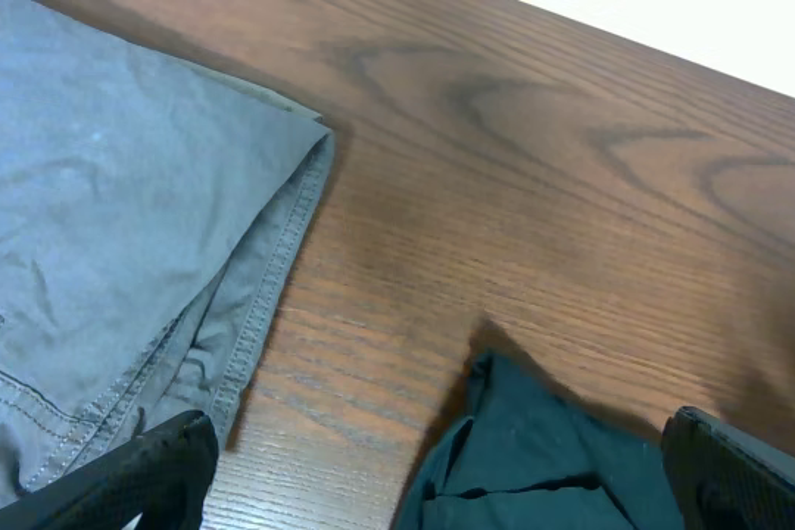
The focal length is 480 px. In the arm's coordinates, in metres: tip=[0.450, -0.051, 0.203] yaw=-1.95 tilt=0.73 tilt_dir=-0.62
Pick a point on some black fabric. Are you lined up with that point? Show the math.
Black fabric: at (530, 468)
Going straight down, the gripper lands at: (366, 400)
Error right in the image ≈ 0.104 m
Error up in the image ≈ -0.042 m
Image right, in the arm's axes = (cos(yaw), sin(yaw)) = (cos(-1.95), sin(-1.95)) = (-0.370, -0.929)
Image up, in the arm's axes = (-sin(yaw), cos(yaw)) = (0.929, -0.370)
Move = error right × image right + error up × image up = 0.104 × (-0.370, -0.929) + (-0.042) × (0.929, -0.370) = (-0.077, -0.081) m
Goal = tip + move = (0.450, -0.051) + (-0.077, -0.081) = (0.373, -0.132) m
Length of the move = √((-0.077)² + (-0.081)²) = 0.112 m
Lined up (within 0.02 m)? 0.112 ≥ 0.02, so no
